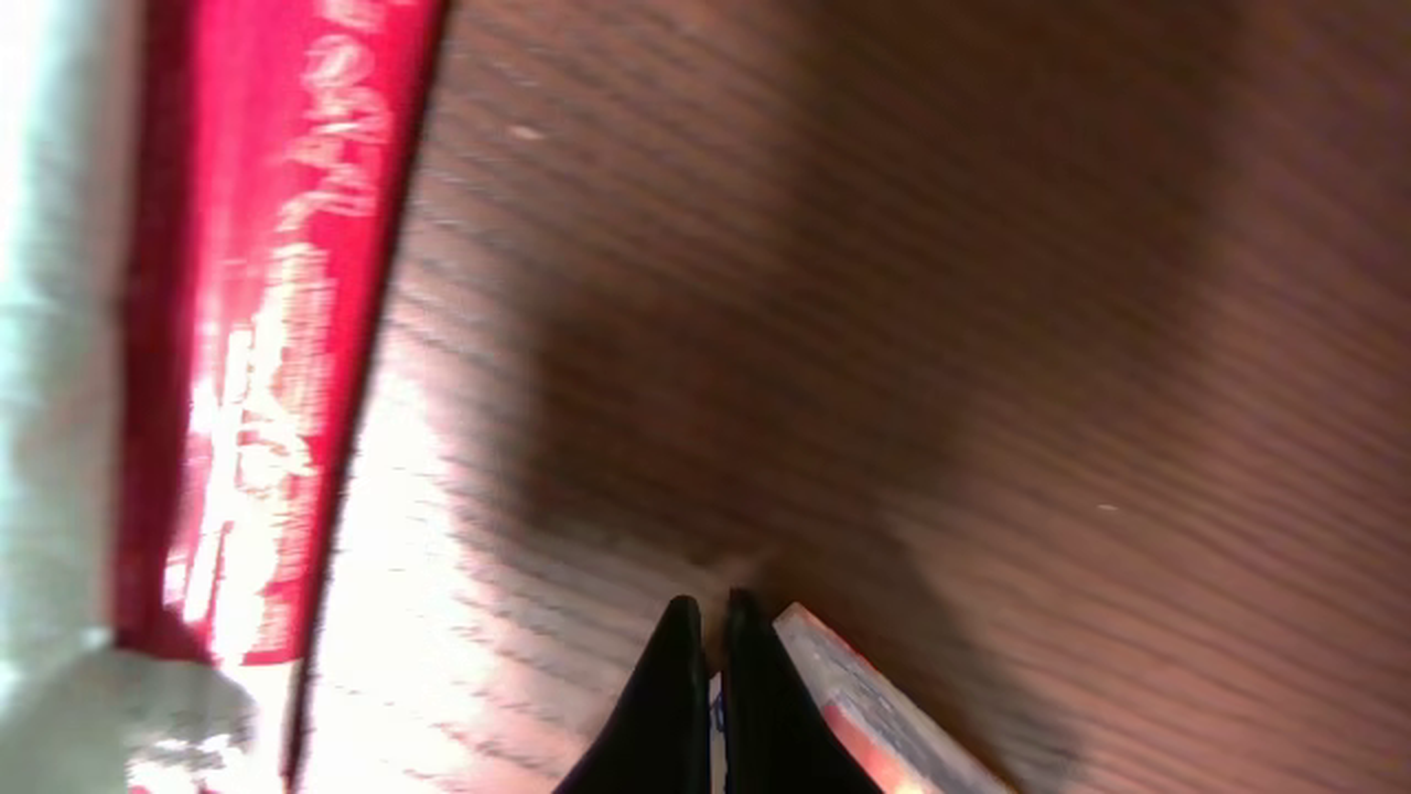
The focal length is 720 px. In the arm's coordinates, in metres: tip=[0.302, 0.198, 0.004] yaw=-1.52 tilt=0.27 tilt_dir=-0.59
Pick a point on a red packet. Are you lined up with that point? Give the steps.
Red packet: at (287, 78)
Spot straight below the gripper: (681, 596)
Gap right in the picture ≈ -0.045 m
Gap up in the picture ≈ 0.071 m
Picture right, in the arm's axes = (cos(yaw), sin(yaw)) = (cos(-1.52), sin(-1.52)) = (0.051, -0.999)
Picture up, in the arm's axes = (-sin(yaw), cos(yaw)) = (0.999, 0.051)
Move = gap right × picture right + gap up × picture up = -0.045 × (0.051, -0.999) + 0.071 × (0.999, 0.051) = (0.069, 0.049) m
Target = tip + move = (0.302, 0.198) + (0.069, 0.049) = (0.371, 0.247) m
Distance to move = √(0.069² + 0.049²) = 0.085 m
Lined up (within 0.02 m)? 0.085 ≥ 0.02, so no
